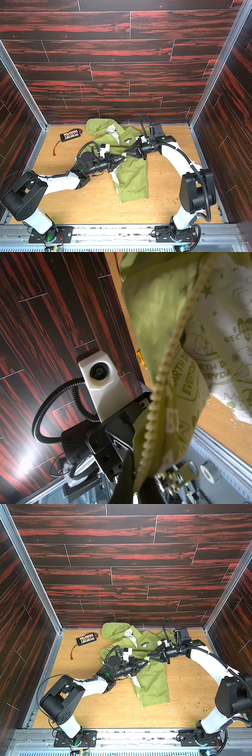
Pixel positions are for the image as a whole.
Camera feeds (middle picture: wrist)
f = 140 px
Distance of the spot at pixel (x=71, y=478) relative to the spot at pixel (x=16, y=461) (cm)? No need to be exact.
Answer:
Around 69 cm.
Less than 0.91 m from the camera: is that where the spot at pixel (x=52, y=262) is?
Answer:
Yes.
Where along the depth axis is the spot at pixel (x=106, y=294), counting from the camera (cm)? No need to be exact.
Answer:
Around 68 cm.
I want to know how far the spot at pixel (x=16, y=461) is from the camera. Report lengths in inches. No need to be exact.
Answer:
Around 29 in.
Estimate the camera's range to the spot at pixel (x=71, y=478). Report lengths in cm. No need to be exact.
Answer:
Around 27 cm.
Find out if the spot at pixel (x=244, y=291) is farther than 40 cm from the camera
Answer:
No.
